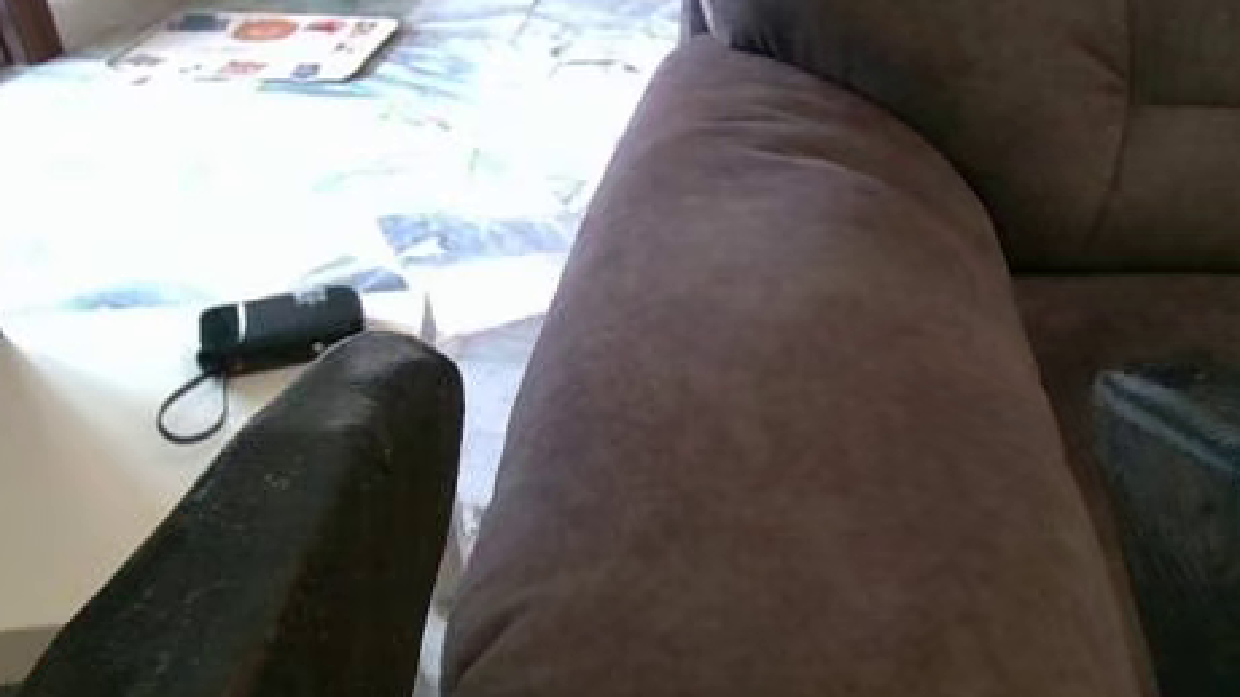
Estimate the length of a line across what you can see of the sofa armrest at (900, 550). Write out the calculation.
Physical size ~ 27.1 cm
Endpoints: (512, 429), (1121, 619)
Size in the image = sqrt((1121 - 512)**2 + (619 - 429)**2) = 638 px
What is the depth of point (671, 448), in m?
0.430
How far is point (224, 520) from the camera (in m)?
0.067
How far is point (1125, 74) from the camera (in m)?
0.776
